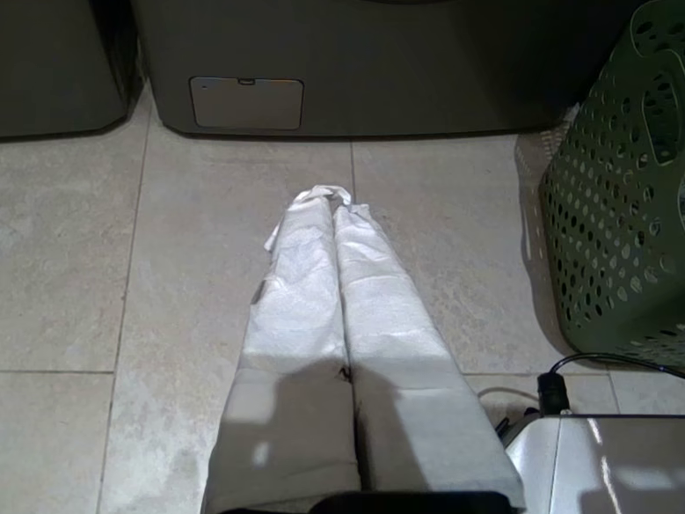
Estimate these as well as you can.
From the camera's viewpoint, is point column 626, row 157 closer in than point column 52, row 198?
yes
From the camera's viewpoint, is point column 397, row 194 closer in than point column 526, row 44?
no
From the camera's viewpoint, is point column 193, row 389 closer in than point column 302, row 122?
yes
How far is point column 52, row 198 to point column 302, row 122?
They're about 40.4 cm apart.
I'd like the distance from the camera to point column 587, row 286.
It's about 75.3 cm away.
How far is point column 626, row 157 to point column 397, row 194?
That's roughly 33.6 cm.
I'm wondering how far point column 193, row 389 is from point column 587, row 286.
Approximately 52.3 cm.
